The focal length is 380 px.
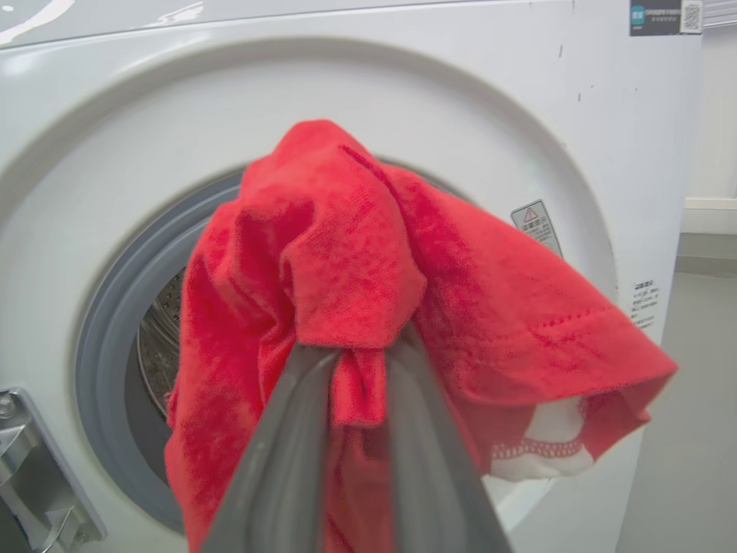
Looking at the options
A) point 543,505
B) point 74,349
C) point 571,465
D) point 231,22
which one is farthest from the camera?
point 543,505

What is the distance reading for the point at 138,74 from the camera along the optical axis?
0.18 metres

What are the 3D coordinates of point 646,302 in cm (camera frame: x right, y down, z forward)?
(23.8, 2.2, 32.1)

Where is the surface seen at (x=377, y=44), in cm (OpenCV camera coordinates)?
(0.5, -12.8, 20.4)

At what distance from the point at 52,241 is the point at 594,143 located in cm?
34.9

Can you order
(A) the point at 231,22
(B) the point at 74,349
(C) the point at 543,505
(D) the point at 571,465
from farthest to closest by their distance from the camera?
1. (C) the point at 543,505
2. (B) the point at 74,349
3. (A) the point at 231,22
4. (D) the point at 571,465

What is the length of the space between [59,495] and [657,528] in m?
0.83

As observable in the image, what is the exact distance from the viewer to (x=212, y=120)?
8.34 inches

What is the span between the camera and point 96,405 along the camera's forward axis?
0.26 metres

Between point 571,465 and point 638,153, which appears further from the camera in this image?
point 638,153

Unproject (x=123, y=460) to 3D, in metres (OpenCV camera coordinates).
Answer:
(-0.178, 0.134, 0.273)

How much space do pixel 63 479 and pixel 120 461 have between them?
40 millimetres

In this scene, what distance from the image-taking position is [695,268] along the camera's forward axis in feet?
4.55

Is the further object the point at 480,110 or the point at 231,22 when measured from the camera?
the point at 480,110

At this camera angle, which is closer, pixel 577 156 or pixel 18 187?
pixel 18 187

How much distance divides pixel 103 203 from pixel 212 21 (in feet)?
0.39

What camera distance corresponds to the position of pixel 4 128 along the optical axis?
0.581 ft

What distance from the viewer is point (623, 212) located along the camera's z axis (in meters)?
0.28

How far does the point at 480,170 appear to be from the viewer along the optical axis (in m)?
0.26

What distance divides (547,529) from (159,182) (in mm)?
486

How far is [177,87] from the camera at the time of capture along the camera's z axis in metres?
0.20

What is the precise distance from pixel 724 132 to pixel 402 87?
1.98 metres

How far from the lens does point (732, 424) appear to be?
0.77 m
